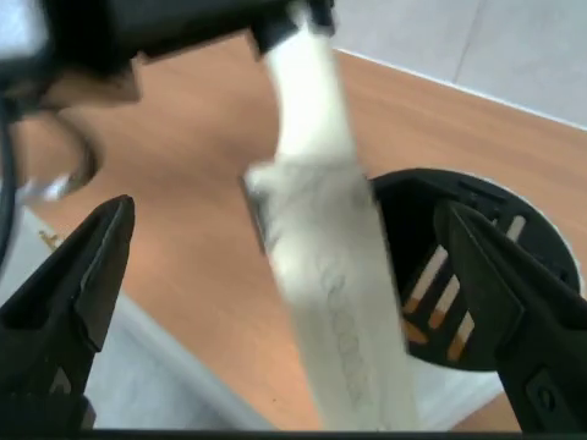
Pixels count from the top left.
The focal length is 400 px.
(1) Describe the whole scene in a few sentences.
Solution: A long off-white object, blurred, runs from the top of the view to the bottom, with dark equipment at the upper left. Behind it is a round black container with slots in its side, on a brown wood-like surface with pale grey areas beyond. Black gripper fingers show at the left and right edges.
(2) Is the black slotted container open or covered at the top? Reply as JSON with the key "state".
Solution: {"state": "open"}
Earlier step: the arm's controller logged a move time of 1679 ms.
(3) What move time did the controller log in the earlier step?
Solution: 1679 ms
(4) please estimate depth for the point at x=374, y=95
Solution: 66.0 cm
(5) hey which is further back, the point at x=354, y=48 or the point at x=563, y=34
Solution: the point at x=354, y=48
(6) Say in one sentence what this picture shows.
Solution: A close view from a gripper camera shows a long, blurry off-white object in front of a black slotted container on a wood-coloured surface.
(7) The holder seen at x=553, y=245: less than 20 cm from camera?
Solution: no
